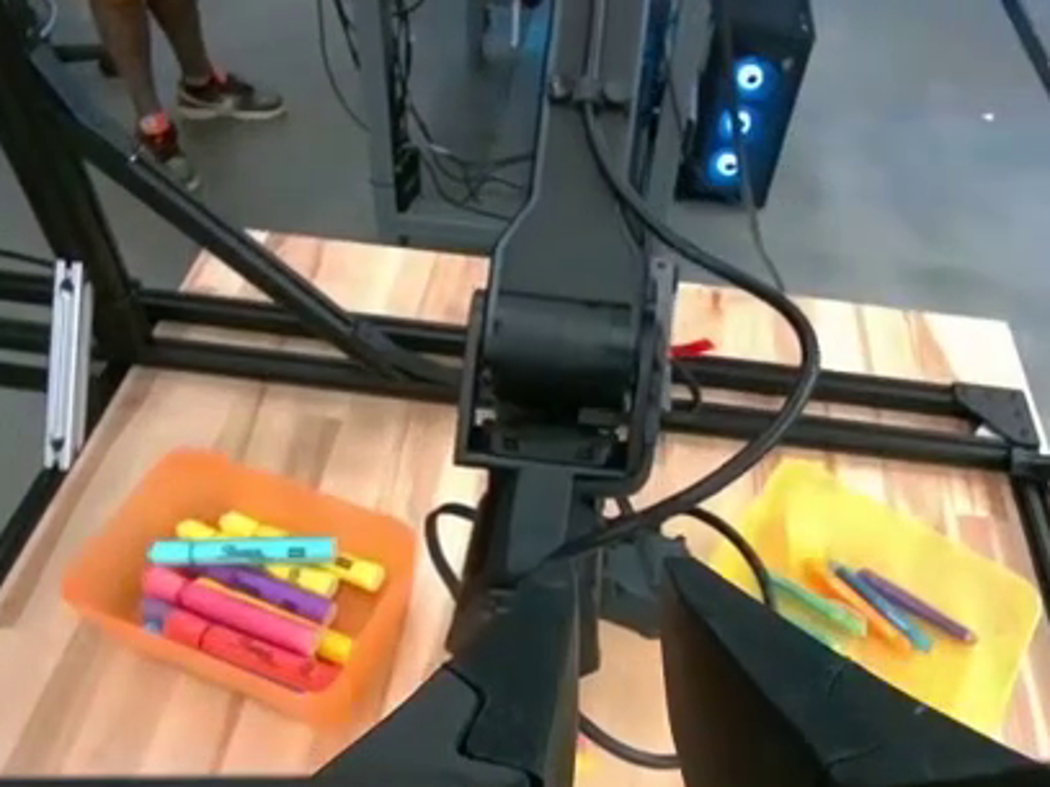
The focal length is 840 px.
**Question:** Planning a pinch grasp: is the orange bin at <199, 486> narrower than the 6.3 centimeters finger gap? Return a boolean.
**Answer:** false

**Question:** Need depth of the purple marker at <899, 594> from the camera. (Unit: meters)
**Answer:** 0.59 meters

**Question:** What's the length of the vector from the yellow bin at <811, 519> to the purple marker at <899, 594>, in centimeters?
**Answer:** 8 centimeters

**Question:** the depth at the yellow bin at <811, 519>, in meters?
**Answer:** 0.63 meters

